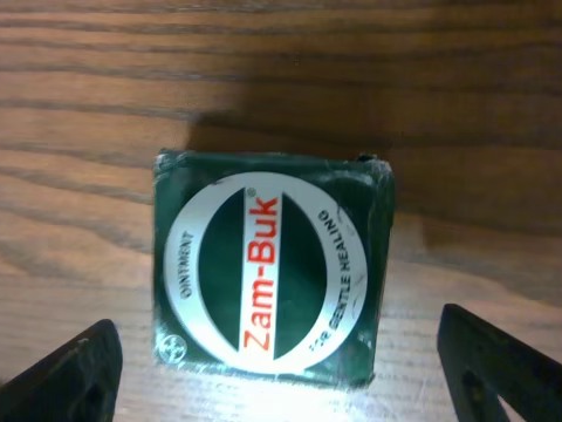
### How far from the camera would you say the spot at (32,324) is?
approximately 145 mm

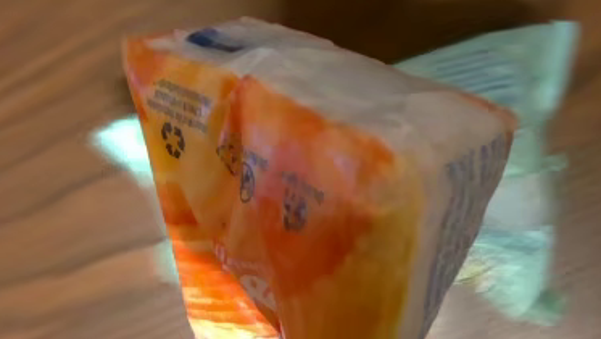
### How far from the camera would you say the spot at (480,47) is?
approximately 142 mm

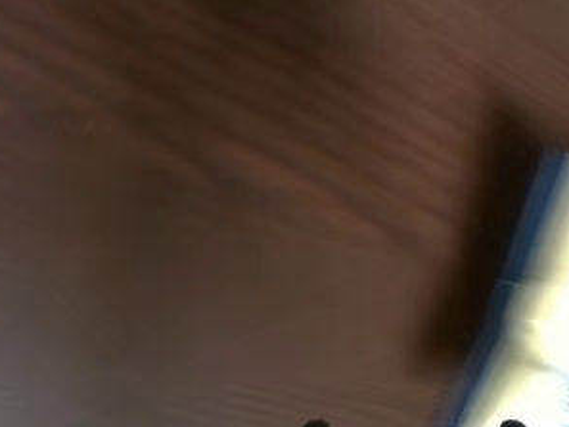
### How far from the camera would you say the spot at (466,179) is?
approximately 311 mm

